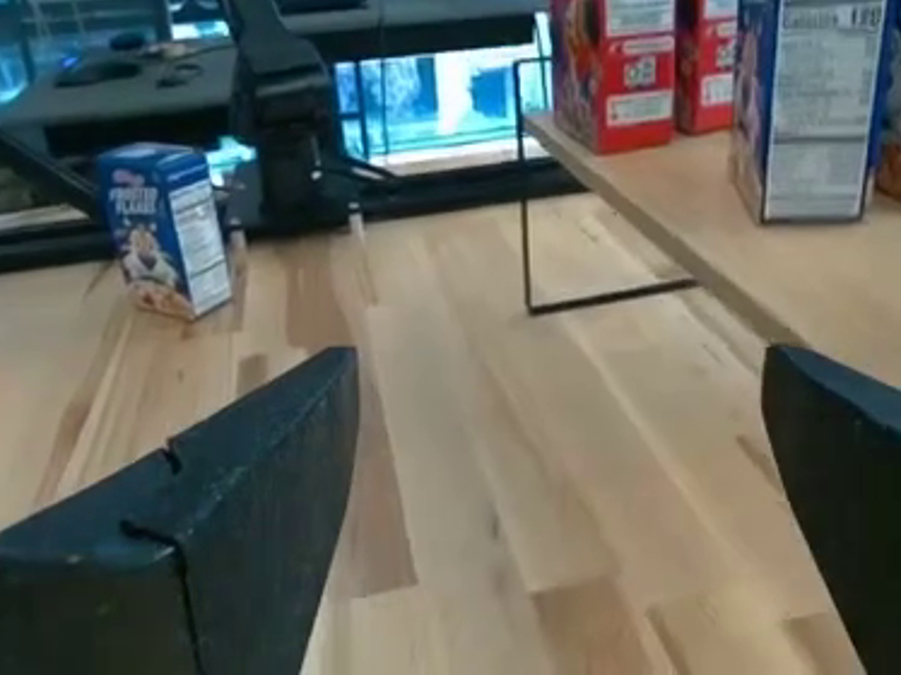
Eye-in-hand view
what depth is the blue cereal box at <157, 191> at Approximately 54.8 centimetres
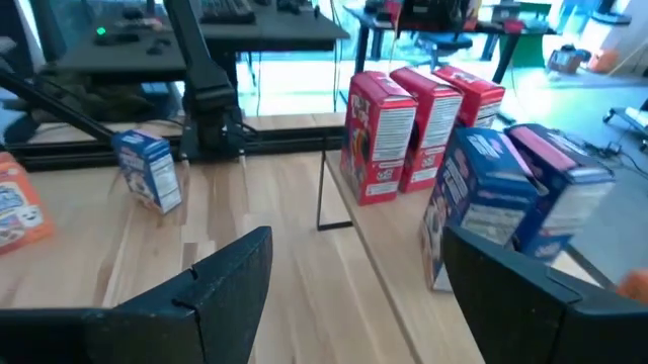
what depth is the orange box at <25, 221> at Approximately 44.7 centimetres
